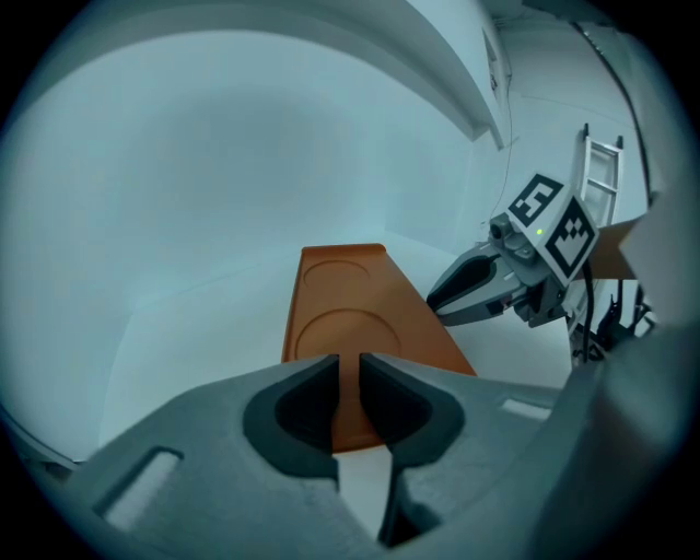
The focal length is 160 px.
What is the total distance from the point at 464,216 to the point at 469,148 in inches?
19.95

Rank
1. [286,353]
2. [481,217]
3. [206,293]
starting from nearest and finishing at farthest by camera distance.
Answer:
[286,353] < [206,293] < [481,217]

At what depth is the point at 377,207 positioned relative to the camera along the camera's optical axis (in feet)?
1.80

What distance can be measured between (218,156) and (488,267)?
47.3 cm

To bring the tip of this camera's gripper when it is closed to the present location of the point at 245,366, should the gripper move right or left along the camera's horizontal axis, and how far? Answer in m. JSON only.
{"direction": "left", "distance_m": 0.141}

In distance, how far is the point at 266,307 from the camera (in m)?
0.26

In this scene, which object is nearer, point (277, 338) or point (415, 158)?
point (277, 338)

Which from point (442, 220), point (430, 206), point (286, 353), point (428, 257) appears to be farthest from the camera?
point (442, 220)

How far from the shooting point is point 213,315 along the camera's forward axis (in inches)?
9.32

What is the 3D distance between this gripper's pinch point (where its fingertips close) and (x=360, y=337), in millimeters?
19

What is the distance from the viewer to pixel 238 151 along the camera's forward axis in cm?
24.2

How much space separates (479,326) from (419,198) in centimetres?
62.9

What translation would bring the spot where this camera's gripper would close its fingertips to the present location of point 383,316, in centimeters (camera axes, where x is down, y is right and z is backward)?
(-1.9, 2.2, -3.3)

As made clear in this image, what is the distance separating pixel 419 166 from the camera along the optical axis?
1.911 feet

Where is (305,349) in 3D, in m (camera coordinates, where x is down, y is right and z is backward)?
(0.055, -0.034, -0.119)

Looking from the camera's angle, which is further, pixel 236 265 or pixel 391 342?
pixel 236 265

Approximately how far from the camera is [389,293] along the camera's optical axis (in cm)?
16.4

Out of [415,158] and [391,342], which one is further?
[415,158]

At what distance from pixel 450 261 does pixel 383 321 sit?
370 millimetres

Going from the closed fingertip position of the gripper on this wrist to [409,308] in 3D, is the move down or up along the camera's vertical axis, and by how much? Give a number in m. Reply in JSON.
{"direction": "up", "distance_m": 0.024}

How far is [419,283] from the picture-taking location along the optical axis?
0.34 meters

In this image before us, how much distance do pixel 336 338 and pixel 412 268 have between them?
12.42 inches

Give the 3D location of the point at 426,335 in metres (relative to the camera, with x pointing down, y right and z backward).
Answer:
(0.049, 0.065, -0.130)

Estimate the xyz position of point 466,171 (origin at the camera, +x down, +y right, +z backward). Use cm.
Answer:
(-74.5, 80.8, -88.4)

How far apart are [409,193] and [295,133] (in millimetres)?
496

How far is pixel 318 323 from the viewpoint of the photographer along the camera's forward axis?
0.445 feet

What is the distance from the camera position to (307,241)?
1.465 feet
